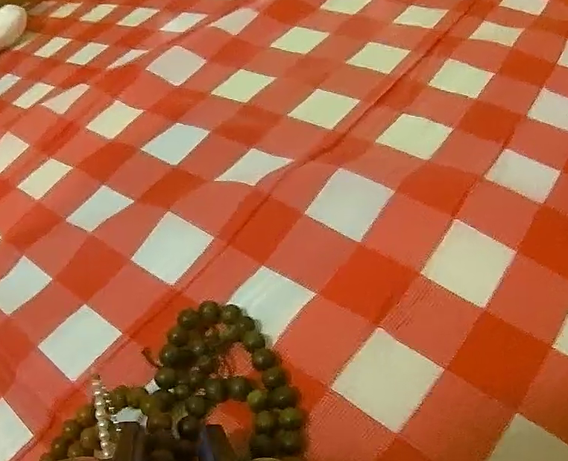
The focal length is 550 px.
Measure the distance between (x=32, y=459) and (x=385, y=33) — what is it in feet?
0.960

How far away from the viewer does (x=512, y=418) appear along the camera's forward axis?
0.155 m

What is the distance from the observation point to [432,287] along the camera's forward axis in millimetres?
194

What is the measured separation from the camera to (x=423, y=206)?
0.219 meters

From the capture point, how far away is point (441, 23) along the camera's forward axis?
317mm

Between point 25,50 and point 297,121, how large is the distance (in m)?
0.303

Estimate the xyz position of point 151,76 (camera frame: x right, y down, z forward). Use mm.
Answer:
(-80, -99, 336)

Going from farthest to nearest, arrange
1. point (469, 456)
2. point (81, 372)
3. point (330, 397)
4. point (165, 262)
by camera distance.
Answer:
point (165, 262)
point (81, 372)
point (330, 397)
point (469, 456)

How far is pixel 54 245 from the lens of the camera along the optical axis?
25.2 cm

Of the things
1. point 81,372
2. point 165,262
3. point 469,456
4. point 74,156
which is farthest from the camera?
point 74,156

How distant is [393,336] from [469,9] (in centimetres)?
24.1

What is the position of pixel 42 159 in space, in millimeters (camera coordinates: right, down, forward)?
(-140, -45, 306)

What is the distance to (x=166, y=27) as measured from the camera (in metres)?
0.390

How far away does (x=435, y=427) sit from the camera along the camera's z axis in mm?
159

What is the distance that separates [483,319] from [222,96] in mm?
191

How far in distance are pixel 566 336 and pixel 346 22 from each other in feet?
0.788

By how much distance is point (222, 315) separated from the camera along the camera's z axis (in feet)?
0.649

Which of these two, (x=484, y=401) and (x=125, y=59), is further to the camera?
(x=125, y=59)

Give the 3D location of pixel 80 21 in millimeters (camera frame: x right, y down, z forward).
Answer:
(-171, -192, 450)

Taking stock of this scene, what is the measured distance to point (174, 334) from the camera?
19.3 cm

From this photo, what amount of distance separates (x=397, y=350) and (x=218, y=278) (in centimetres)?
7.7

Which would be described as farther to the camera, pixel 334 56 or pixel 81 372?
pixel 334 56

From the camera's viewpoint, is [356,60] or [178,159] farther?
[356,60]
